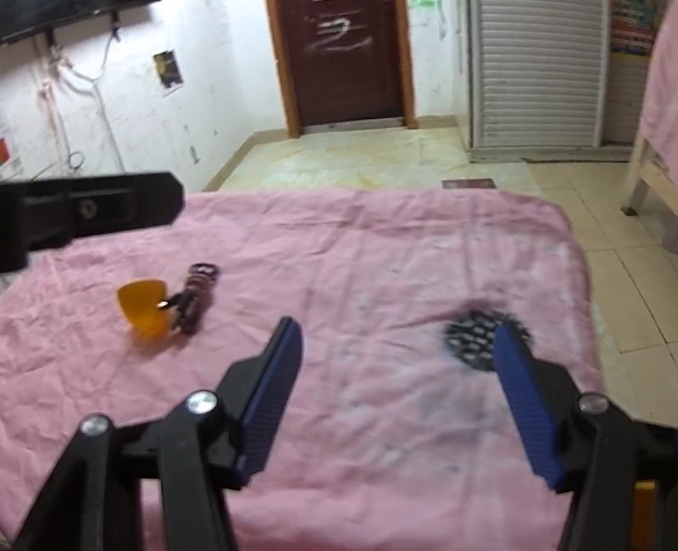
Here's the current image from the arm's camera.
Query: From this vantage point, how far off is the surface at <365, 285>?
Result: about 10.5 inches
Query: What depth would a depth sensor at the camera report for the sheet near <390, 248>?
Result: about 11.5 inches
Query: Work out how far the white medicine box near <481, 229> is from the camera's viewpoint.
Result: I can't see the white medicine box here.
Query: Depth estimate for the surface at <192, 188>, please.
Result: about 77.6 inches
